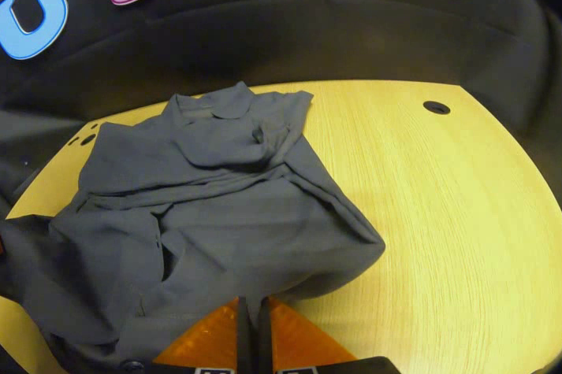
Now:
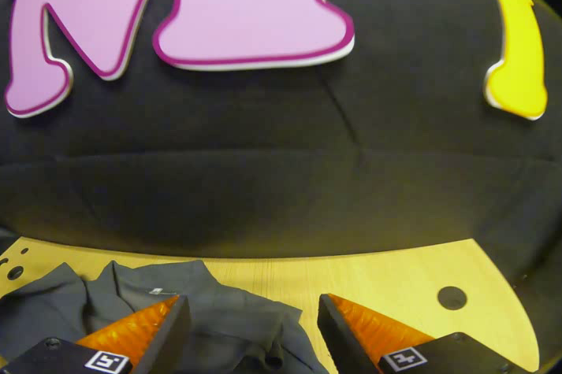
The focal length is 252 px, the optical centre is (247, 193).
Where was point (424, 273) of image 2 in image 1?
[407, 92]
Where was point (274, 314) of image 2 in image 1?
[293, 97]
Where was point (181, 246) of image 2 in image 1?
[230, 76]
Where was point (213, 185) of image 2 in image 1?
[247, 22]
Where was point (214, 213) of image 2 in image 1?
[249, 42]
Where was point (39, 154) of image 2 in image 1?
[133, 24]
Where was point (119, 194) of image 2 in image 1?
[189, 38]
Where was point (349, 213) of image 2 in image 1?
[335, 39]
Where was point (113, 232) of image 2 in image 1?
[181, 74]
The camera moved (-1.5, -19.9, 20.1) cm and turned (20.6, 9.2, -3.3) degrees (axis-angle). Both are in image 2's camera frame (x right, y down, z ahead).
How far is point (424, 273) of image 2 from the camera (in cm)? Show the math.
Same point in image 1: (407, 92)
Lens distortion: too large to triangulate
Depth ~ 31.2 cm
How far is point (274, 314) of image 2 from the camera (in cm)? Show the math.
Same point in image 1: (293, 97)
Lens distortion: too large to triangulate
Depth ~ 27.2 cm
